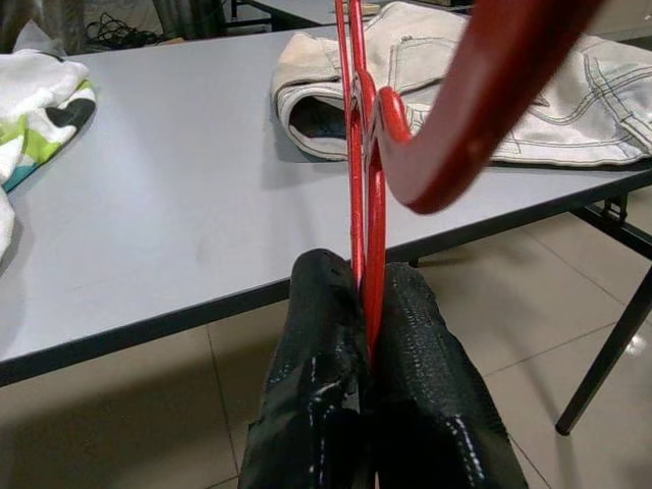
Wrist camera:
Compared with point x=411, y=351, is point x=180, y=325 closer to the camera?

No.

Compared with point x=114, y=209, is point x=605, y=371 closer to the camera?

No.

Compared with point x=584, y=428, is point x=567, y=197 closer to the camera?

Yes.

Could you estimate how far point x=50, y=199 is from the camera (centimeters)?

I'd estimate 28.7 cm.

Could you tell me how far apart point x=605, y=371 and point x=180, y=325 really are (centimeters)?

~80.6 cm

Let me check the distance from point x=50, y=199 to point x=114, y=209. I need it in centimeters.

Around 5.1 cm.

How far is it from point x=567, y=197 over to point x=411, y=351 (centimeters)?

Around 27.6 cm, point to point.

